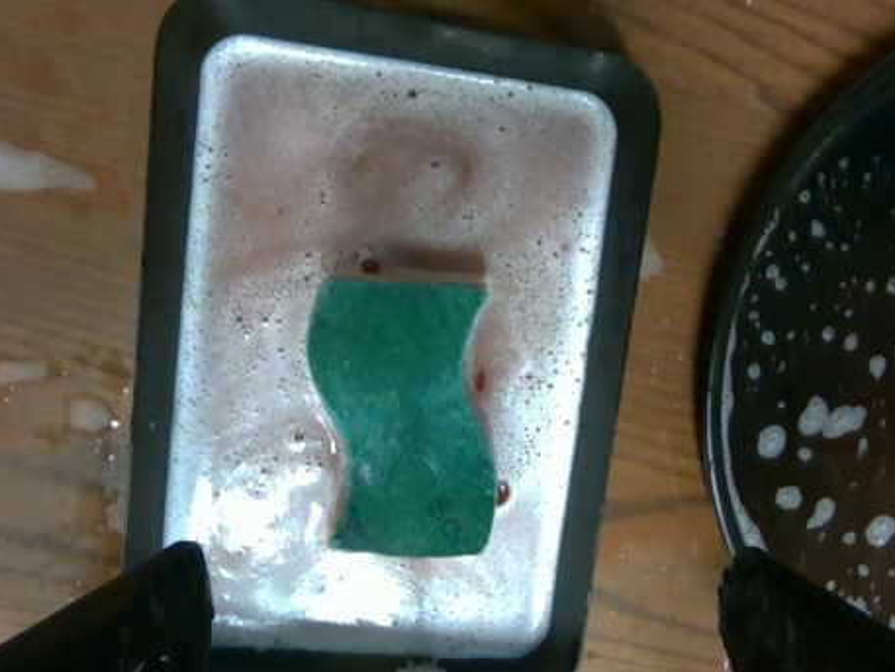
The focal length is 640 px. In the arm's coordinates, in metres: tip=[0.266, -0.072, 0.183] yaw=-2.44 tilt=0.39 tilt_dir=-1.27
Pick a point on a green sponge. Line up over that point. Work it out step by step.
Green sponge: pixel (406, 416)
Where the gripper would land: (401, 397)
Offset right in the picture ≈ 0.002 m
Offset up in the picture ≈ -0.008 m
Picture right, in the arm's axes = (cos(yaw), sin(yaw)) = (cos(-2.44), sin(-2.44)) = (-0.764, -0.645)
Picture up, in the arm's axes = (-sin(yaw), cos(yaw)) = (0.645, -0.764)
Move = offset right · picture right + offset up · picture up = 0.002 · (-0.764, -0.645) + (-0.008) · (0.645, -0.764) = (-0.007, 0.005) m
Target = tip + move = (0.266, -0.072) + (-0.007, 0.005) = (0.259, -0.067) m
Length of the move = √((-0.007)² + 0.005²) = 0.009 m
Lined up before the move (within 0.02 m)? 0.009 < 0.02, so yes
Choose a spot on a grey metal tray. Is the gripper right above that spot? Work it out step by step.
Grey metal tray: pixel (406, 179)
Where the gripper would land: (401, 397)
Offset right in the picture ≈ 0.003 m
Offset up in the picture ≈ 0.089 m
Picture right, in the arm's axes = (cos(yaw), sin(yaw)) = (cos(-2.44), sin(-2.44)) = (-0.764, -0.645)
Picture up, in the arm's axes = (-sin(yaw), cos(yaw)) = (0.645, -0.764)
Move = offset right · picture right + offset up · picture up = 0.003 · (-0.764, -0.645) + 0.089 · (0.645, -0.764) = (0.055, -0.070) m
Target = tip + move = (0.266, -0.072) + (0.055, -0.070) = (0.321, -0.142) m
Length of the move = √(0.055² + (-0.070)²) = 0.089 m
Lined up (within 0.02 m)? 0.089 ≥ 0.02, so no
